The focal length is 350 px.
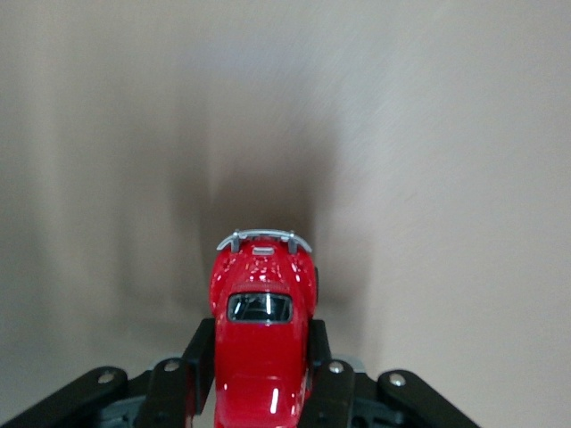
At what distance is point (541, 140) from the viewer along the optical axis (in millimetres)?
168

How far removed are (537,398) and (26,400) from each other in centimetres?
29.1

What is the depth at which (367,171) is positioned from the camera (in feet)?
0.556

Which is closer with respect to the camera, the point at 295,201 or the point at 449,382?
the point at 295,201

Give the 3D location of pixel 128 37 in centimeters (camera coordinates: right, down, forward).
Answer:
(-7.2, -8.0, 15.4)

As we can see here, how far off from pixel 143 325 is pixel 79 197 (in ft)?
0.243

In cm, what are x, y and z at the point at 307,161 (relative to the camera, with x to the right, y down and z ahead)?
(1.0, -2.6, 16.8)

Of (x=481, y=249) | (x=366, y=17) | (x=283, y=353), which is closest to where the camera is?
(x=283, y=353)

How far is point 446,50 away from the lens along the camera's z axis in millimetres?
158

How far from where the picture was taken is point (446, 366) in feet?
0.635

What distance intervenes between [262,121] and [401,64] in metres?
0.069

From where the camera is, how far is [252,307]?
13.4 cm

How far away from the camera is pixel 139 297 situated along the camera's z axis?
0.180m

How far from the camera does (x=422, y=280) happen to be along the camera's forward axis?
18.2 centimetres

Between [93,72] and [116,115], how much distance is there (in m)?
0.021

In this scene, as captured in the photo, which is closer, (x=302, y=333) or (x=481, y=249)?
(x=302, y=333)

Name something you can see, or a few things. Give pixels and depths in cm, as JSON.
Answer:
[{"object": "glossy red beetle toy", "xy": [260, 329], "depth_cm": 13.2}]

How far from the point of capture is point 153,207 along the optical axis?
17.1cm
